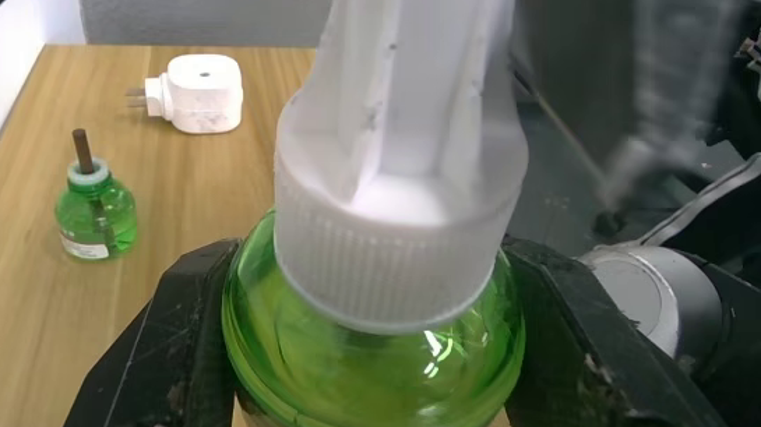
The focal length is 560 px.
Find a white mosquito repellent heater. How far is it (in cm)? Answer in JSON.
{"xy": [194, 94], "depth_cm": 37.9}
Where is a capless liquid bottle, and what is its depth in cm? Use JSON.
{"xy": [92, 210], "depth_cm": 28.0}
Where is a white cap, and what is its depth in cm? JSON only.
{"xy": [402, 110], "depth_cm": 5.3}
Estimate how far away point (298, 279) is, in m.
0.06
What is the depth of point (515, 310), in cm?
7.3
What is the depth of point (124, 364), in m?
0.06
